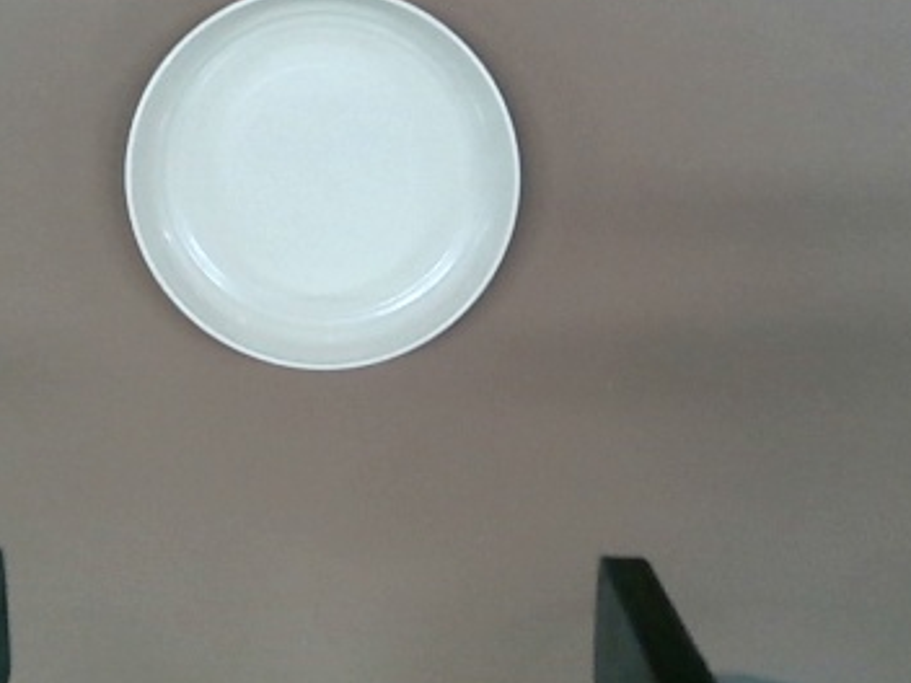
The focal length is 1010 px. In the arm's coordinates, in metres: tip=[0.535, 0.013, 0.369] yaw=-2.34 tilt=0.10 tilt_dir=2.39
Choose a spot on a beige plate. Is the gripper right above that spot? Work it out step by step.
Beige plate: at (324, 177)
Spot straight below the gripper: (347, 178)
Error right in the image: about -0.011 m
Error up in the image: about 0.000 m
Image right, in the arm's axes = (cos(yaw), sin(yaw)) = (cos(-2.34), sin(-2.34)) = (-0.696, -0.718)
Image up, in the arm's axes = (-sin(yaw), cos(yaw)) = (0.718, -0.696)
Move = error right * image right + error up * image up = -0.011 * (-0.696, -0.718) + 0.000 * (0.718, -0.696) = (0.008, 0.008) m
New position = tip + move = (0.535, 0.013) + (0.008, 0.008) = (0.543, 0.021) m
Length of the move = sqrt(0.008^2 + 0.008^2) = 0.011 m
Lined up (within 0.02 m)? 0.011 < 0.02, so yes
